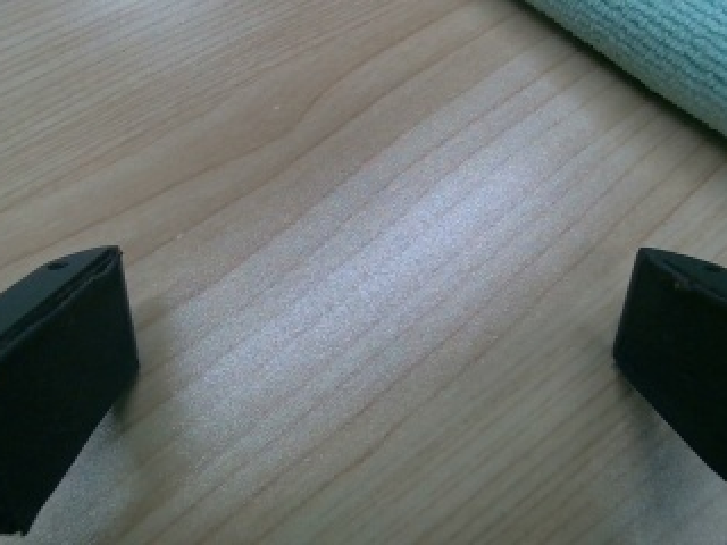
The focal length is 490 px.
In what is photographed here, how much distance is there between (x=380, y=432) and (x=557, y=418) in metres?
0.034

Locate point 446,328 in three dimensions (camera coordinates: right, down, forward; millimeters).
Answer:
(17, 11, 100)

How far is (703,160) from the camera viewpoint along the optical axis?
0.392ft

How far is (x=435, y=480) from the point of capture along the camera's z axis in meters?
0.089

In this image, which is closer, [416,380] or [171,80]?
[416,380]

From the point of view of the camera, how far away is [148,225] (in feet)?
0.347

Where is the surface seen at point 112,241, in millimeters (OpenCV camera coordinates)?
(-54, -7, 104)

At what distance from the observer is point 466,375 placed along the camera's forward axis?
0.097m

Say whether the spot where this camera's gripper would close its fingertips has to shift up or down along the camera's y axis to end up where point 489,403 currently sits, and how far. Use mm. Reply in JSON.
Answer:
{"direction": "down", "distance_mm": 23}

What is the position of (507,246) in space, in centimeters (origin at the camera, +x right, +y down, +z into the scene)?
(3.1, -0.6, 10.8)

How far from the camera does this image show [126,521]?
3.30 inches

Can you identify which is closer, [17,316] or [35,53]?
[17,316]

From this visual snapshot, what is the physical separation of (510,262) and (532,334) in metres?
0.016

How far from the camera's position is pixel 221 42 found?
0.416 ft

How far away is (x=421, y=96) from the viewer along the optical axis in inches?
4.84

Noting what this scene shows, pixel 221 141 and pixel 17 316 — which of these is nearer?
pixel 17 316

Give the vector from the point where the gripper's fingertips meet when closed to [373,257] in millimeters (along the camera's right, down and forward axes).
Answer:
(-3, -5, -7)

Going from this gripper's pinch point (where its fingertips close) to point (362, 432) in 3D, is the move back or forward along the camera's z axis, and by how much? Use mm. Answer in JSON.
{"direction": "back", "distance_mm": 20}

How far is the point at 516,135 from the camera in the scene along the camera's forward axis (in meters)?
0.120

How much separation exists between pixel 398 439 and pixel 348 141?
2.65 inches

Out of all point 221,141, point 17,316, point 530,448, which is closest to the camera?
point 17,316

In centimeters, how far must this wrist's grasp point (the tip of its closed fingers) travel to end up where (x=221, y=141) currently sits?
5.1

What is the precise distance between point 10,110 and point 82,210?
3.6 centimetres

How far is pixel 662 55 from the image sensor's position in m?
0.116

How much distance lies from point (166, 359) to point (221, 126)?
0.186 feet

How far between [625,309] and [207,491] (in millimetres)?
79

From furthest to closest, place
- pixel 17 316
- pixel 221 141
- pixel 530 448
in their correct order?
pixel 221 141
pixel 530 448
pixel 17 316
